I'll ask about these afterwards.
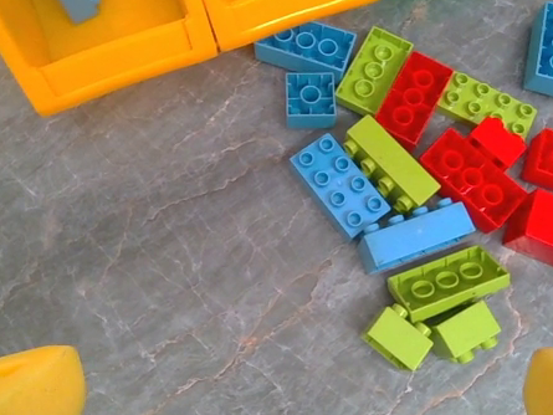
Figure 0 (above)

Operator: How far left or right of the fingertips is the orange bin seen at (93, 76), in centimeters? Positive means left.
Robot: 13.1
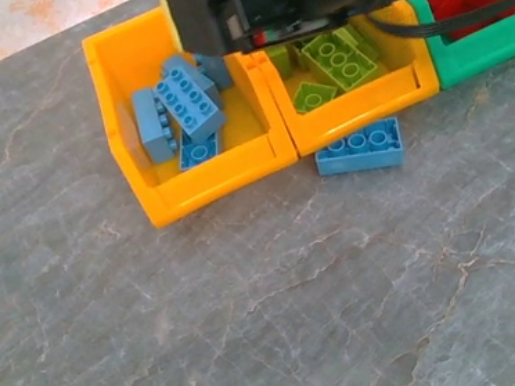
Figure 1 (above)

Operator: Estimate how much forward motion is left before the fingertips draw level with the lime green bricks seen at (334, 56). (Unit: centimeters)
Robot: 37.2
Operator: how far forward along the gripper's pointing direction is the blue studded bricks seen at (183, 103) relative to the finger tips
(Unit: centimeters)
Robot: 35.2
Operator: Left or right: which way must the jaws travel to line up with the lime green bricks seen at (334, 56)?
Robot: right
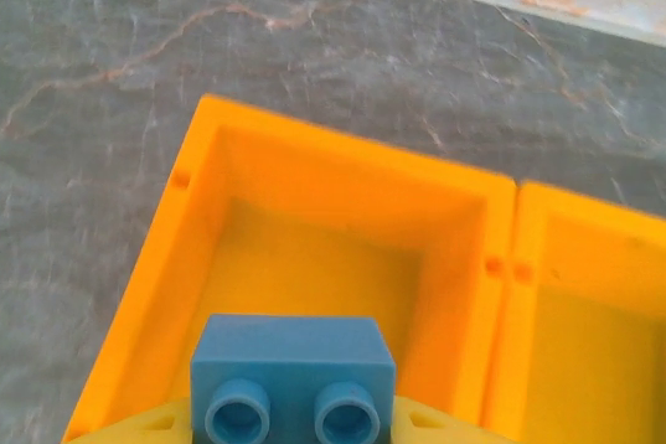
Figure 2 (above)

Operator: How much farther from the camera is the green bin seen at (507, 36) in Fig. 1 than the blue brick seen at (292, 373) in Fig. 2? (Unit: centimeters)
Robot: 34.4
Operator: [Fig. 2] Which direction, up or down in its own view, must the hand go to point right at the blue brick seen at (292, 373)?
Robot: up
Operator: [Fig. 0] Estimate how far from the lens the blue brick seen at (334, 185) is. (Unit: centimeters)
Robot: 30.4
